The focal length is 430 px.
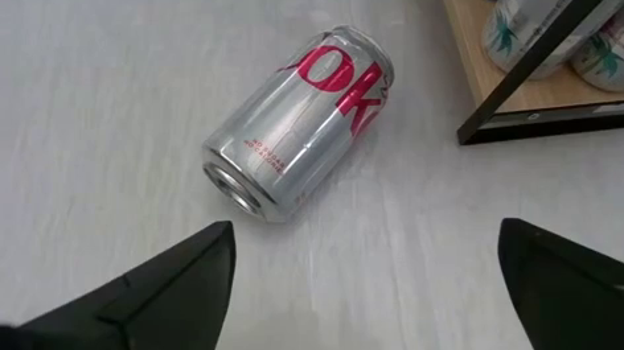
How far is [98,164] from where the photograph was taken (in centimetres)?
28.6

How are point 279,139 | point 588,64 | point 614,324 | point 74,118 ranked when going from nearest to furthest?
point 614,324 → point 279,139 → point 588,64 → point 74,118

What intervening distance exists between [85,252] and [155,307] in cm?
23.3

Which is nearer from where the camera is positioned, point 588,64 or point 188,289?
point 188,289

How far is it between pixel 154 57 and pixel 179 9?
4.7cm

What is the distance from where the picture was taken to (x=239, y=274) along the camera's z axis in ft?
0.866

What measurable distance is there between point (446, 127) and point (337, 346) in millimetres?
169

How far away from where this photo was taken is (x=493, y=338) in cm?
25.5

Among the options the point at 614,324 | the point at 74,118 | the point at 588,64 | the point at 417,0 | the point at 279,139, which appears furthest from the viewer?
the point at 417,0

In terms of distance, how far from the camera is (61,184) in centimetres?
28.0

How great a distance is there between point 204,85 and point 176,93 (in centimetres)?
2.0

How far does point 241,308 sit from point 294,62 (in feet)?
0.487

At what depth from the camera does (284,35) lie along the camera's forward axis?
331 millimetres

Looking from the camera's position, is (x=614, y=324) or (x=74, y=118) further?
(x=74, y=118)

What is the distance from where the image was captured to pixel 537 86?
0.265 metres

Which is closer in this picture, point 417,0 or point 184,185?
point 184,185

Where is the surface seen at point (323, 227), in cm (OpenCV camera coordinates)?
(0.7, 3.4, 27.7)

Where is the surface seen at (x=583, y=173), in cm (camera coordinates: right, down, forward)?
(19.5, -0.1, 29.8)

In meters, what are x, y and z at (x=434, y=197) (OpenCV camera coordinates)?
(0.083, 0.015, 0.287)

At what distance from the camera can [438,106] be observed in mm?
314

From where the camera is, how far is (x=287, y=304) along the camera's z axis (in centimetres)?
25.8

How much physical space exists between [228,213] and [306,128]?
3.37 inches

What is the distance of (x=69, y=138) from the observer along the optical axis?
29.2cm
